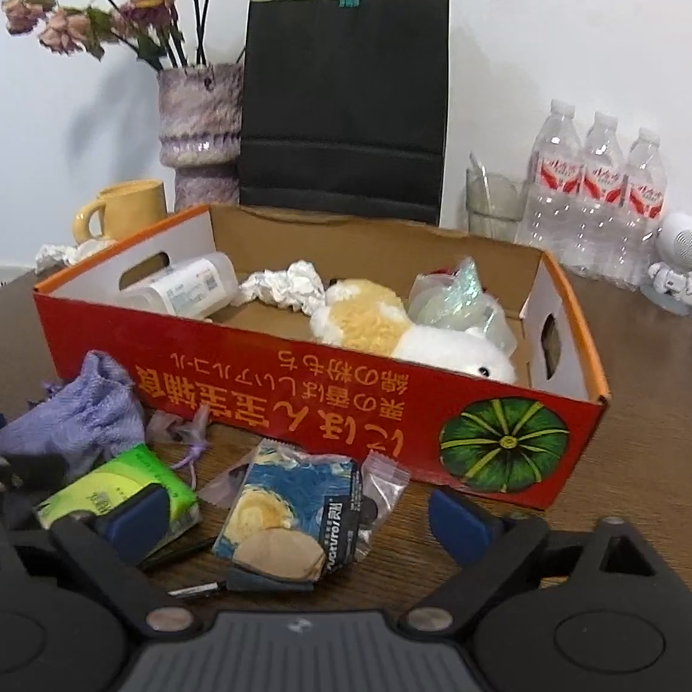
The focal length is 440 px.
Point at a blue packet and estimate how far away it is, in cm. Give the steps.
Pixel: (292, 523)
Opposite edges: (235, 500), (359, 527)
Apparent span = sqrt((359 - 235)^2 + (527 - 500)^2) = 127 px
Real span: about 5.3 cm
Depth = focal length * real span / apparent span = 440 * 5.3 / 127 = 18.4 cm
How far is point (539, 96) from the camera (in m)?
0.427
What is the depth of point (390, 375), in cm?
18.3
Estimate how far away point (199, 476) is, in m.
0.220
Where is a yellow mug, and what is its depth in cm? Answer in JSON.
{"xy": [127, 207], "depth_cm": 51.0}
